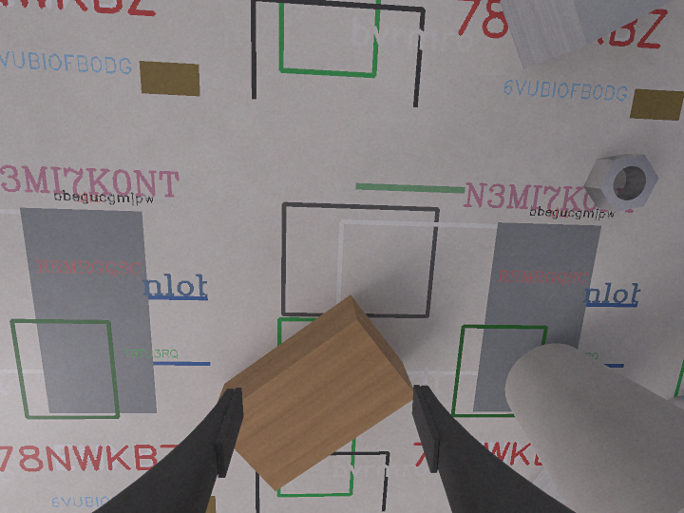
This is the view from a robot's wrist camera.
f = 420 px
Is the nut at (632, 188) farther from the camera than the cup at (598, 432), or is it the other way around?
the nut
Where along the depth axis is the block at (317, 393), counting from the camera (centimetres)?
19.9 centimeters
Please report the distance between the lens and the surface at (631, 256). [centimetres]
23.0 centimeters
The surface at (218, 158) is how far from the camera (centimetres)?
20.3 centimeters
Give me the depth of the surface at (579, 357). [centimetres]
21.9 centimeters
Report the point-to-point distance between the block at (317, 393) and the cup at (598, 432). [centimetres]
11.8 centimeters
